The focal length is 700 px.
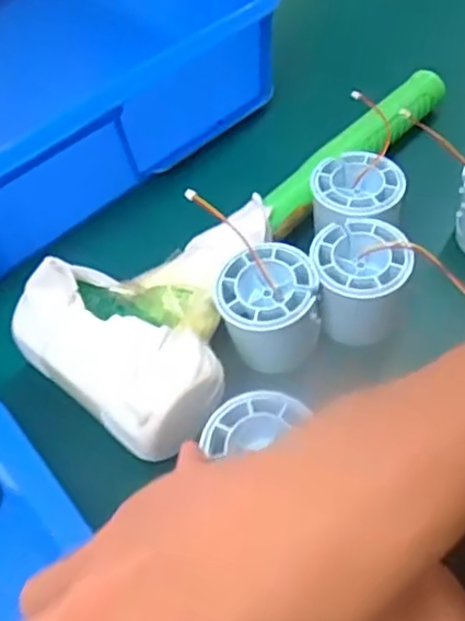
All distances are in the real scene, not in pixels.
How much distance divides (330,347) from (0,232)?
0.213 metres

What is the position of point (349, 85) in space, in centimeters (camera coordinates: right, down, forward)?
(16.0, -30.9, 91.7)

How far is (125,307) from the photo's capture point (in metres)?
0.372

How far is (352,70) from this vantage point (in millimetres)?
908

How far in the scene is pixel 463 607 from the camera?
10.80 inches

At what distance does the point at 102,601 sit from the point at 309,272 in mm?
202

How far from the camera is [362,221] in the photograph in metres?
0.389

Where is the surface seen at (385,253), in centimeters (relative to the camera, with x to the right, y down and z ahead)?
(8.4, -3.2, 37.5)

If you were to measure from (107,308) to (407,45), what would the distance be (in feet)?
2.468

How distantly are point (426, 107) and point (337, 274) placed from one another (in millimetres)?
191

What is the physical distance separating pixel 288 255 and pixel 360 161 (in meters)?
0.086

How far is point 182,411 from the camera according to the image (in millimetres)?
341

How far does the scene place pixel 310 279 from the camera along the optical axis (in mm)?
367

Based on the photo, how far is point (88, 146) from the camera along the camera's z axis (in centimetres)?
43.9

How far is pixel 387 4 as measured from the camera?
0.856 metres

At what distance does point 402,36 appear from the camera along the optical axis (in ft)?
3.036

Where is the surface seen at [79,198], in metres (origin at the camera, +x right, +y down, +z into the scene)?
(-0.100, -0.076, 0.461)
